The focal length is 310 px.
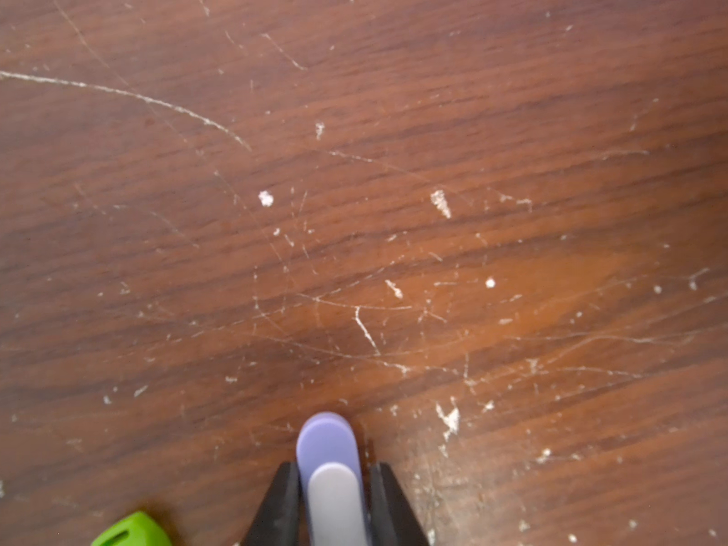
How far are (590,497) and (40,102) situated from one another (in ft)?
0.70

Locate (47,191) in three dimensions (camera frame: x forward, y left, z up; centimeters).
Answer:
(8.8, 9.9, 2.4)

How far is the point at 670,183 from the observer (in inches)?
4.67

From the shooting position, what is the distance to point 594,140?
0.12 meters

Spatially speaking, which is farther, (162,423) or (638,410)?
(638,410)

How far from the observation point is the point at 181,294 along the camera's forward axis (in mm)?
91

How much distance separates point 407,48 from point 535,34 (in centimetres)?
4.5

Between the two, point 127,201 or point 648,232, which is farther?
point 648,232

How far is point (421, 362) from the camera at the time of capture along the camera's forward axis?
0.328 feet

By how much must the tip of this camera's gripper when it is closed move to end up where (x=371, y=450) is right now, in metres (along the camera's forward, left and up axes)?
(0.003, -0.011, 0.003)

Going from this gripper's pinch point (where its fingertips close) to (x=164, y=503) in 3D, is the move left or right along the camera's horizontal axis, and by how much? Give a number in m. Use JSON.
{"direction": "left", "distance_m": 0.052}

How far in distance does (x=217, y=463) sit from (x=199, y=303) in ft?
0.15

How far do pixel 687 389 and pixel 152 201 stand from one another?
188 mm

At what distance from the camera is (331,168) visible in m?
0.10

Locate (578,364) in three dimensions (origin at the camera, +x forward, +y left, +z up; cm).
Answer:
(10.8, -7.1, -2.9)

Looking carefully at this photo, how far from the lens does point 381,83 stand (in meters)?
0.11

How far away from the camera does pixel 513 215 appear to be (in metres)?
0.11

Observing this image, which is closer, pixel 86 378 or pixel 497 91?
pixel 86 378

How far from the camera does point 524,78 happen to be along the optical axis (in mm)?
115

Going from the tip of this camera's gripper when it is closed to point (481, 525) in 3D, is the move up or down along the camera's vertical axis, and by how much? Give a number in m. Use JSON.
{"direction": "down", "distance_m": 0.020}

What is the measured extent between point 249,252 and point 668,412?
0.490 feet

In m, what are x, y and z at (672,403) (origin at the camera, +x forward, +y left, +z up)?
(0.112, -0.104, -0.042)

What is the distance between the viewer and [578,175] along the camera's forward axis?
0.375 feet

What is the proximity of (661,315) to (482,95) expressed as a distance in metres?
0.09

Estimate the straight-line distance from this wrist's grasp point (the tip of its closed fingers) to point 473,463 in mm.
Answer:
44
